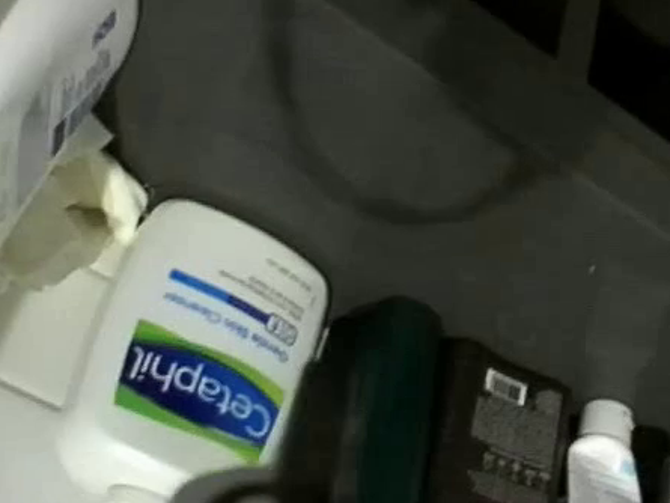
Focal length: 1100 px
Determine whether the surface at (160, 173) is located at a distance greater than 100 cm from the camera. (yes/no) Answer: No
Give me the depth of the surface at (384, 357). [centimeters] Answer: ~53.7 cm
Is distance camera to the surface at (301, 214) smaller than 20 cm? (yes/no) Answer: No
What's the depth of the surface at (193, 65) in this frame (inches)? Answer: ~18.0 in
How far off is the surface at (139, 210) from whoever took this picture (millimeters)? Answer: ~528 mm
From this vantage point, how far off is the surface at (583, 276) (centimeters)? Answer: ~50.4 cm
